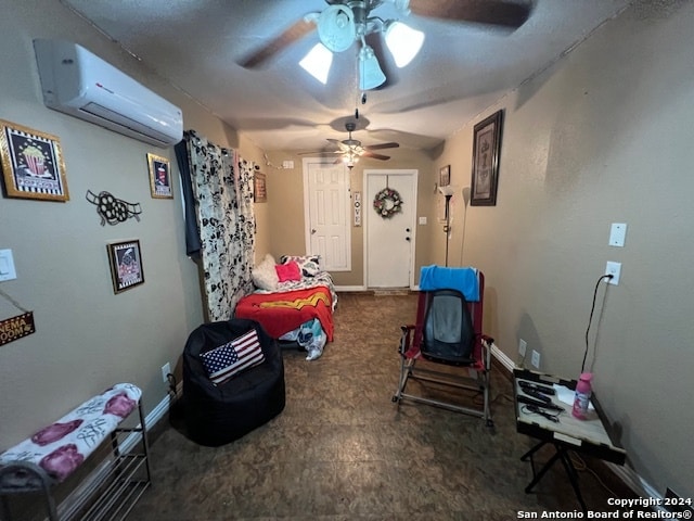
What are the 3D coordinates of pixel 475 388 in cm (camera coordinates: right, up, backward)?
(101, -100, -220)

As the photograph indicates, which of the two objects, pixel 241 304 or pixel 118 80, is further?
pixel 241 304

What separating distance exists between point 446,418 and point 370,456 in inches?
24.3

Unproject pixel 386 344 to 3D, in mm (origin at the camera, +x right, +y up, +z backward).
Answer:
(422, -896, -2988)

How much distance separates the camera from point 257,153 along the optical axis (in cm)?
397

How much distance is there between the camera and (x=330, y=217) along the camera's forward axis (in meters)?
4.62

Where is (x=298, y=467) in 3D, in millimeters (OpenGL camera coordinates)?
(-269, -1153, -1564)

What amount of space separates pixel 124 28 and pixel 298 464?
251 cm

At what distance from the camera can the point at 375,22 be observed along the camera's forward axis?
123 centimetres

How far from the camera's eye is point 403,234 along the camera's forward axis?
4.69m

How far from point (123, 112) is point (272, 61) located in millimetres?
819

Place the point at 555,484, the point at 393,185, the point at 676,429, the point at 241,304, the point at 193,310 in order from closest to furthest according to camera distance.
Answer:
the point at 676,429 → the point at 555,484 → the point at 193,310 → the point at 241,304 → the point at 393,185

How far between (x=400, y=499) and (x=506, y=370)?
153cm

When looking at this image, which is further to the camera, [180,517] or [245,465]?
[245,465]

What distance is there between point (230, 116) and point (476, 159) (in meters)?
2.54

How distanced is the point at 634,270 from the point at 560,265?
0.48 metres

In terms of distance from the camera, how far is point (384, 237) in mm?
4695

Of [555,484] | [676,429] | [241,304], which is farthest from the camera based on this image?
[241,304]

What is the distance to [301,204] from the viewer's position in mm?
4543

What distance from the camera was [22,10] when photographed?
44.1 inches

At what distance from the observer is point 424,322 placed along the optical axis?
2.30 meters

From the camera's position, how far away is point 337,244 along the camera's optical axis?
4.71 metres
